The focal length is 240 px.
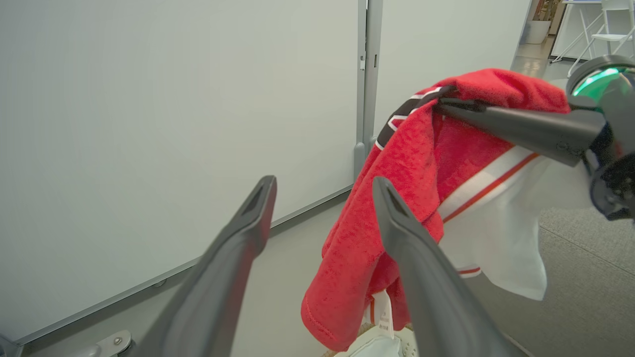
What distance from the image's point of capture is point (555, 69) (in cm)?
243.4

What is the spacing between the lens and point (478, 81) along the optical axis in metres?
0.13

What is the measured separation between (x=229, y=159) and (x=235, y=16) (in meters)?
0.30

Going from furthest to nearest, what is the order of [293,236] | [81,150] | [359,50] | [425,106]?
[293,236]
[359,50]
[81,150]
[425,106]

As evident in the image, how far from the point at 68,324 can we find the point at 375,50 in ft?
3.56

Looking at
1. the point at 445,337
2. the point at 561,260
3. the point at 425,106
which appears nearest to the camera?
the point at 445,337

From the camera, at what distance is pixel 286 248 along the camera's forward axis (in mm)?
740

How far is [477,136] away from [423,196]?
51 millimetres

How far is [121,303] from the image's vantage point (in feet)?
2.00

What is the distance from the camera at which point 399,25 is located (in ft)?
2.27

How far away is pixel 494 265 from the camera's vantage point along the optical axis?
0.17 m

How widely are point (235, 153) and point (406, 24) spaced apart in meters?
0.62

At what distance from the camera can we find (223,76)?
1.615 feet

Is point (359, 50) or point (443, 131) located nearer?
point (443, 131)

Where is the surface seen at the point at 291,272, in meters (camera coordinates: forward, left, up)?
(0.672, 0.072, -0.283)

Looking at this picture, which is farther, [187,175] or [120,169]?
[187,175]

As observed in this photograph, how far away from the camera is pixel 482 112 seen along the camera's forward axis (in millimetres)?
136

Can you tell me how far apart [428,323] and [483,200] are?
0.12m

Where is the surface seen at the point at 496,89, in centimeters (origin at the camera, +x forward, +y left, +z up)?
(12.9, -9.8, 4.5)

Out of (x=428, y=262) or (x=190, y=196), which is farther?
(x=190, y=196)

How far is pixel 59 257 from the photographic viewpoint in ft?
1.48

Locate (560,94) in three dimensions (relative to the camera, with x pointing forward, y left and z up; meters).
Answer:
(0.122, -0.129, 0.041)

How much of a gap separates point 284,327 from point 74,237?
1.563ft
